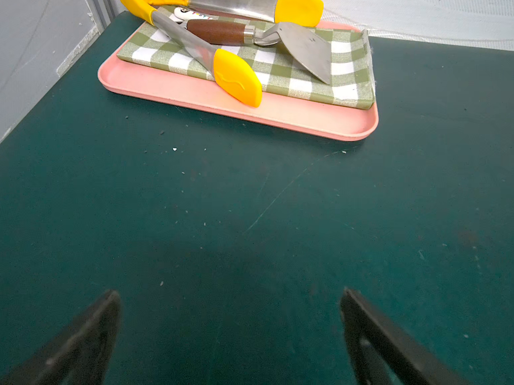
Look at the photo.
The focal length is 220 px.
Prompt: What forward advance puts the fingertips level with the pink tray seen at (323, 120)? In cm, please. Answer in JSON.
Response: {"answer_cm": 16.3}

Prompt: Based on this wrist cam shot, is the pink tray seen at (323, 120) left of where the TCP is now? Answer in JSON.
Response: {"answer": false}

